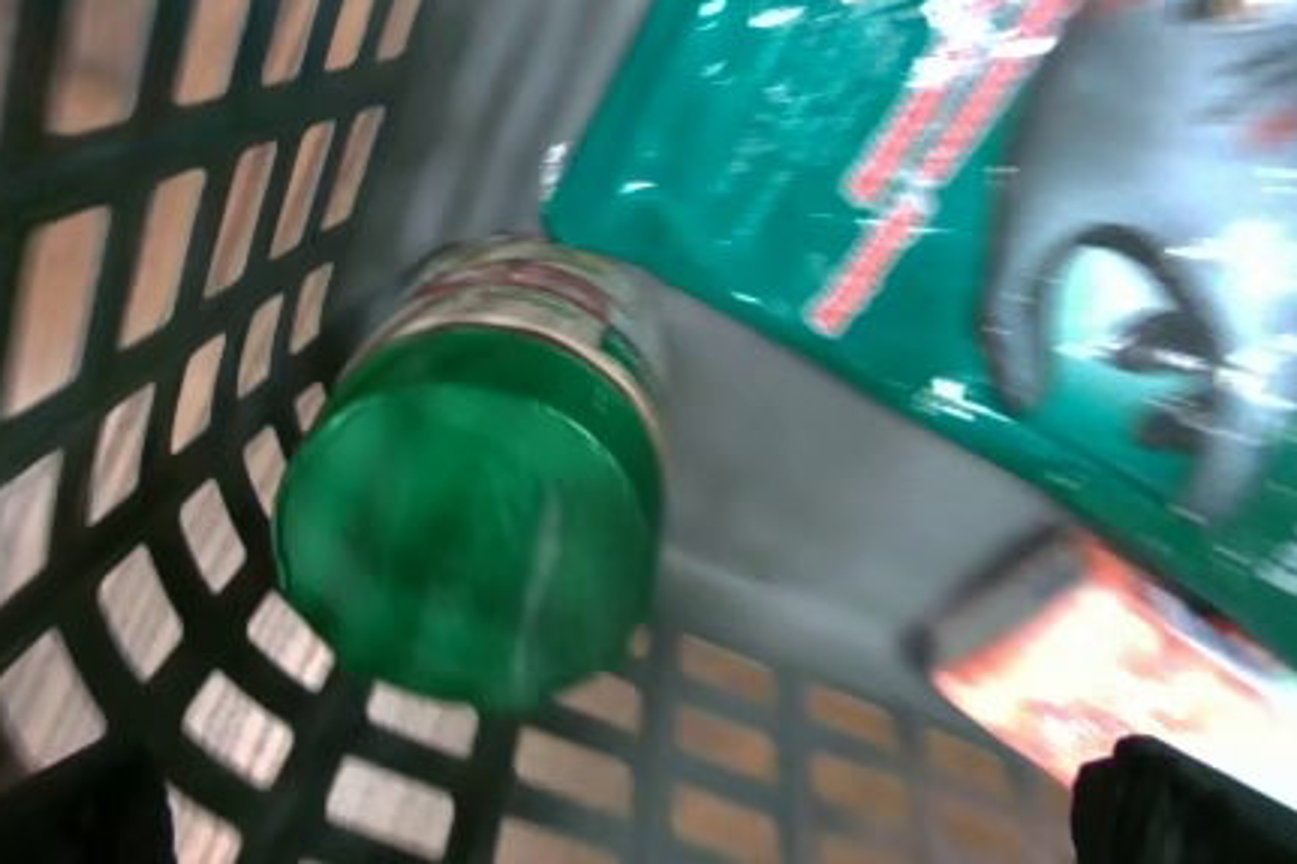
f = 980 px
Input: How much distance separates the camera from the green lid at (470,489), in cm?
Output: 15.5
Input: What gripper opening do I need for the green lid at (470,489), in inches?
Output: 2.4
